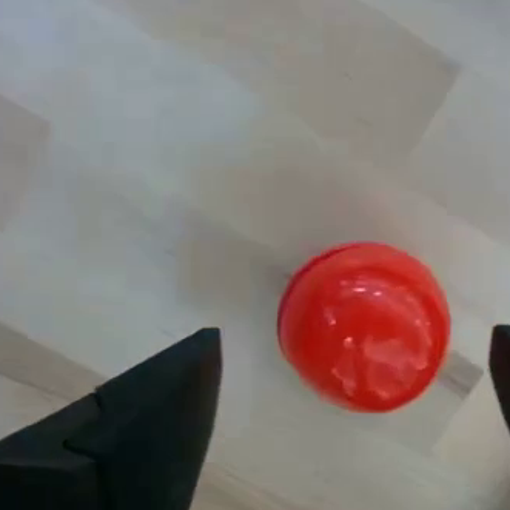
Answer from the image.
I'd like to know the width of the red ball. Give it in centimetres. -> 5.3
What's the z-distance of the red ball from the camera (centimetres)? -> 14.8
